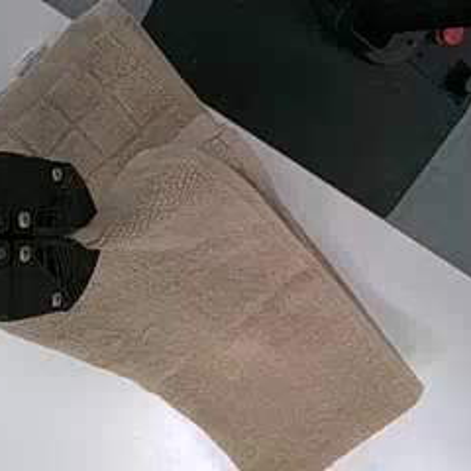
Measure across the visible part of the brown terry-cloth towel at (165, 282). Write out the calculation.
True span ≈ 18.4 cm
Edges: (81, 358), (272, 188)
Apparent span = √((272 − 81)² + (358 − 188)²) = 256 px
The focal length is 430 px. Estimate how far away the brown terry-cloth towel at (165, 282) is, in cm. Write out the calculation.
Distance from the camera = focal length × true span / apparent span = 430 × 18.4 / 256 = 30.9 cm
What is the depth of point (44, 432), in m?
0.357
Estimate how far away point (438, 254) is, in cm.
137.3
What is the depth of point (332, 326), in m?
0.340
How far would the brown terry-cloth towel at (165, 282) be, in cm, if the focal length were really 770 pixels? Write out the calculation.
Distance from the camera = focal length × true span / apparent span = 770 × 18.4 / 256 = 55.3 cm
